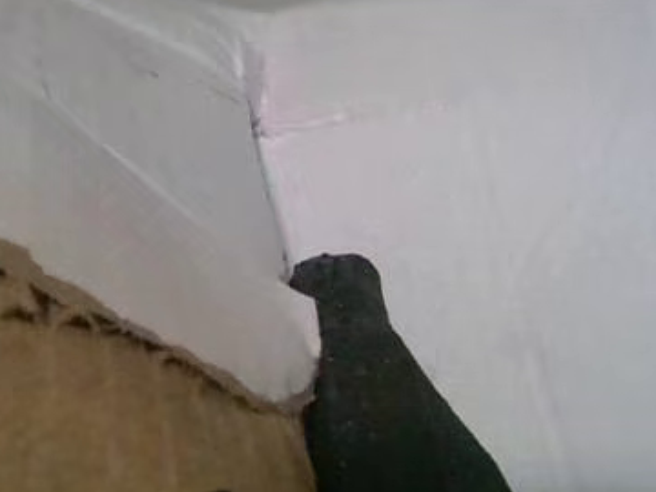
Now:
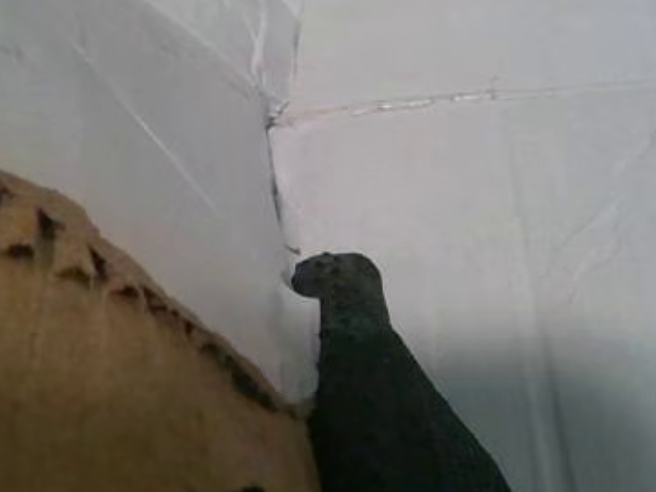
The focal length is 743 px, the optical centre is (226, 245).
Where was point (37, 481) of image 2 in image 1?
on the gripper
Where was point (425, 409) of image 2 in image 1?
on the gripper
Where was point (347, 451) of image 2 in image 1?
on the gripper
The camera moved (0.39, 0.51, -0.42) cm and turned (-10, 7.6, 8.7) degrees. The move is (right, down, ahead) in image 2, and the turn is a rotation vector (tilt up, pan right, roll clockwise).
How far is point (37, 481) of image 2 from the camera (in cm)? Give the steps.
Same point in image 1: it moves with the camera, so can't triangulate
Depth by eye: about 5.2 cm
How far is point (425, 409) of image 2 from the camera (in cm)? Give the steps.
Same point in image 1: it moves with the camera, so can't triangulate
Depth by eye: about 6.3 cm
